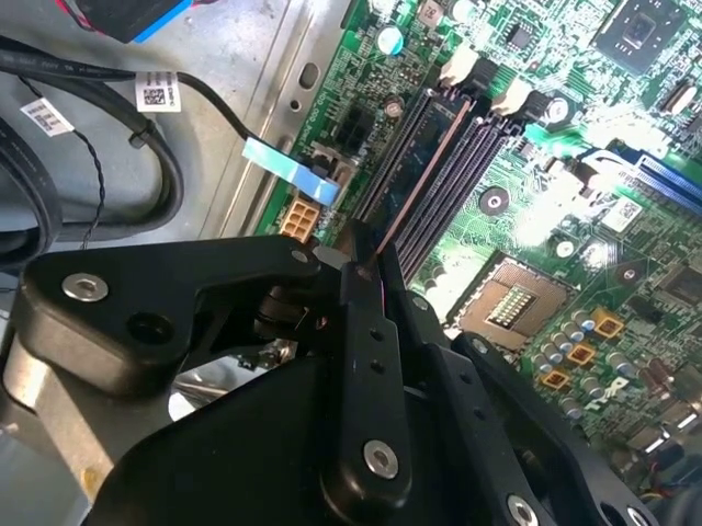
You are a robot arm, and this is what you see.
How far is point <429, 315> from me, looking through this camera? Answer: ~12.2 centimetres.
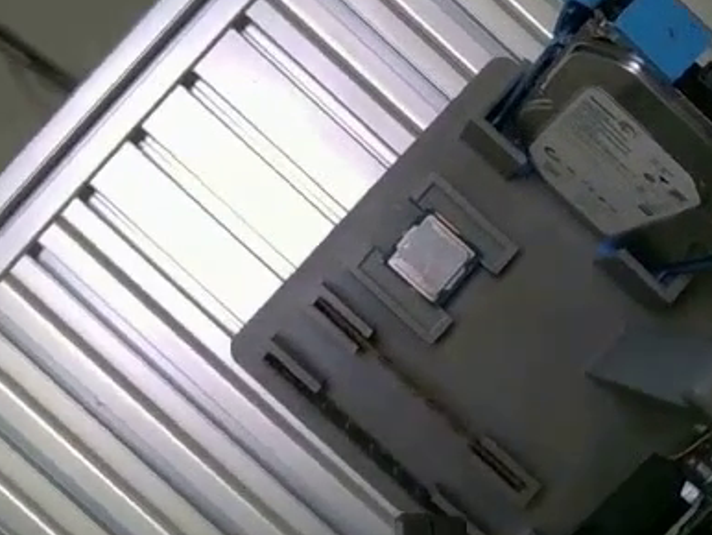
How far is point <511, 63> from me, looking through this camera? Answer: ~37.4 centimetres.
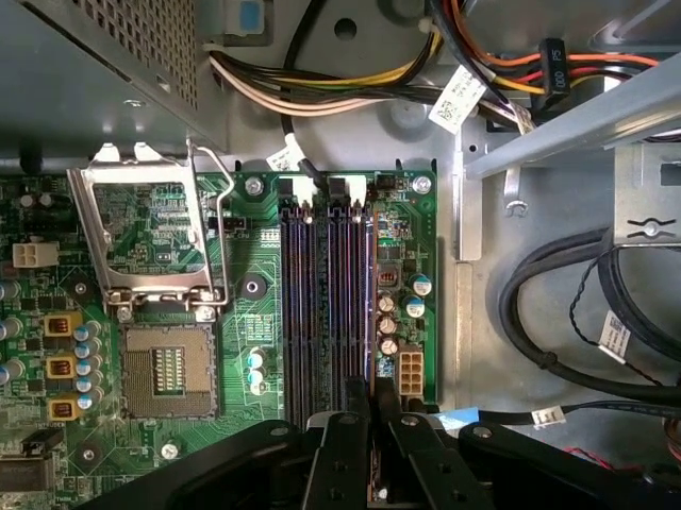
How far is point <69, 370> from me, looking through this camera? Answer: ~17.7 centimetres.
